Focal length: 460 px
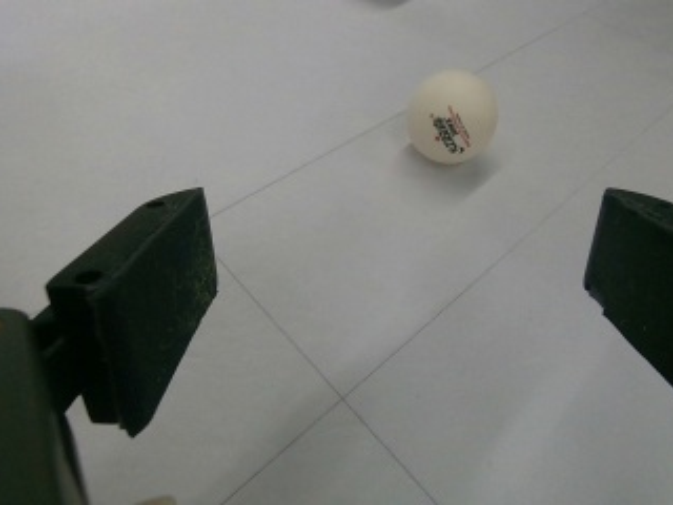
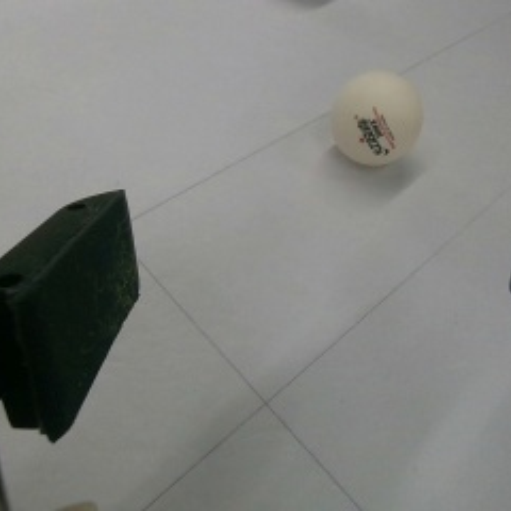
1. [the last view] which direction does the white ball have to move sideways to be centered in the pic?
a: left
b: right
a: left
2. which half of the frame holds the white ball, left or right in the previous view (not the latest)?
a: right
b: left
a: right
